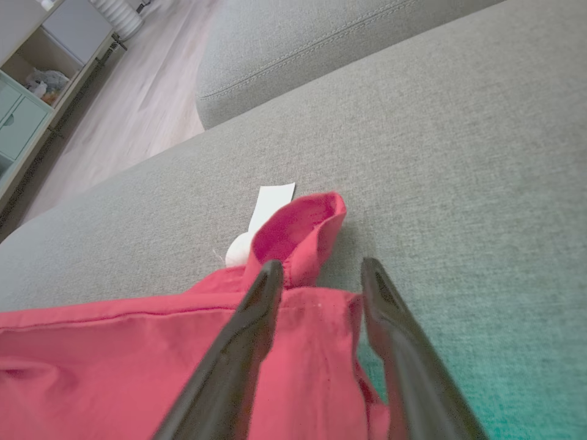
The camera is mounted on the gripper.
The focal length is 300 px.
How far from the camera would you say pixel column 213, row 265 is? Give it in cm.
18.1 cm
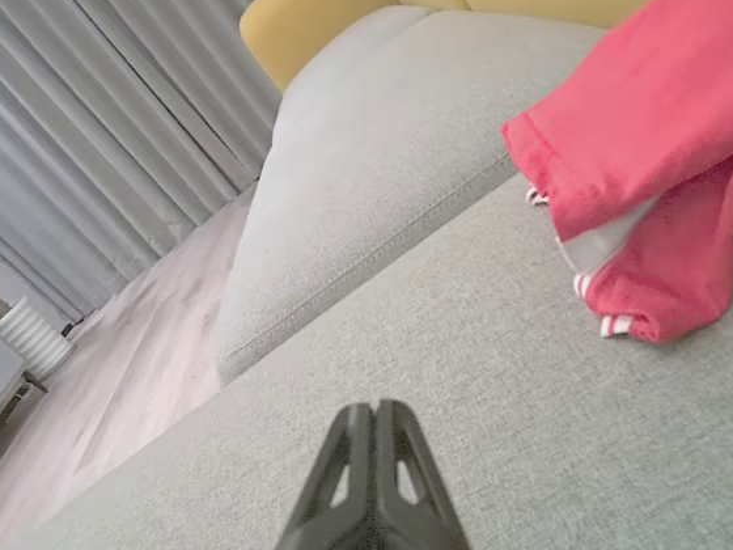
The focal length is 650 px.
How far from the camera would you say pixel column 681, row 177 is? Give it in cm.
21.0 cm
